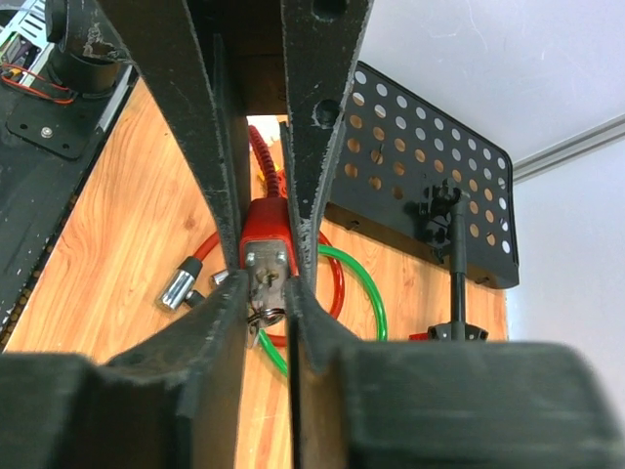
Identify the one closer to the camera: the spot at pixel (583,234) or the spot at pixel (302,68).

the spot at pixel (302,68)

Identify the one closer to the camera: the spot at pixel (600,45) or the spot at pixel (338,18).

the spot at pixel (338,18)

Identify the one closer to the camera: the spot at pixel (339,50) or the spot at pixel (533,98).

the spot at pixel (339,50)

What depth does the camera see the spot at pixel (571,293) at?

0.720 m

